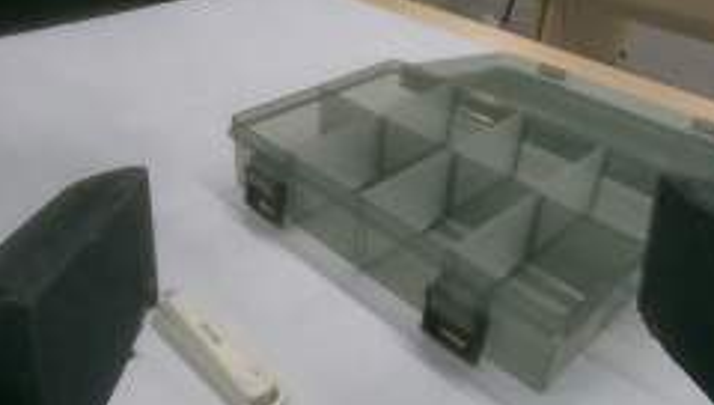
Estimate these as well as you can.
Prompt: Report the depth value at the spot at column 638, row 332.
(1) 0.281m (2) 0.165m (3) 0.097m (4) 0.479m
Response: 1

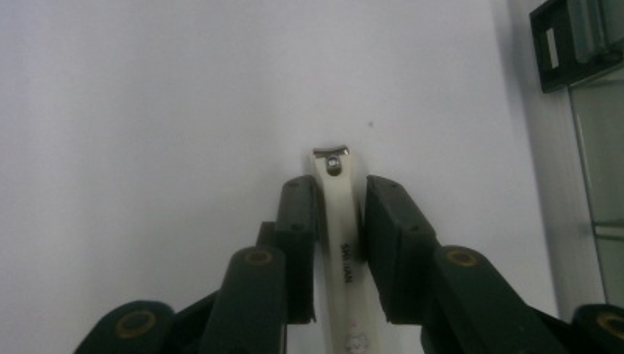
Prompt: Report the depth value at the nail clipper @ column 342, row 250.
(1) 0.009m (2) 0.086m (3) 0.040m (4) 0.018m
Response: 2

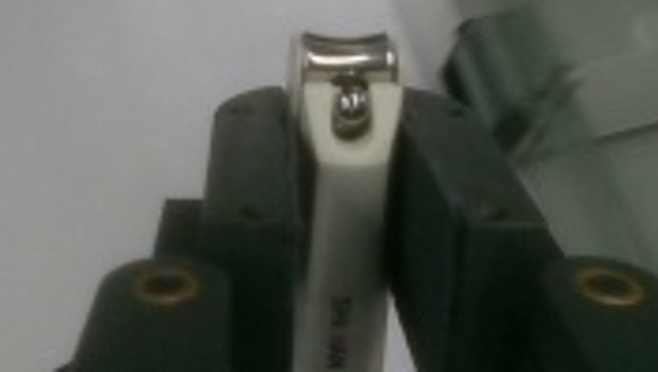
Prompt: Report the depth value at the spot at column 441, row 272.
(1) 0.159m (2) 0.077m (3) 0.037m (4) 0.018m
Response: 2

